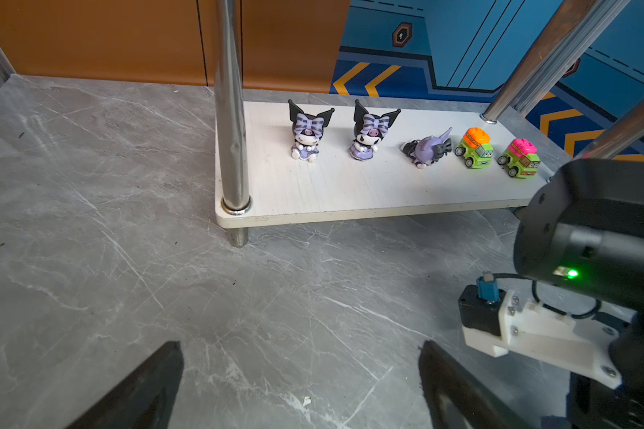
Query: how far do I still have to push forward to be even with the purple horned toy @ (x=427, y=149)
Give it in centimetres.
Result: Close to 24.5 centimetres.
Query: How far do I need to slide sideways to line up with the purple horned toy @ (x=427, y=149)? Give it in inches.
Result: Roughly 6.2 inches to the right for the purple horned toy @ (x=427, y=149).
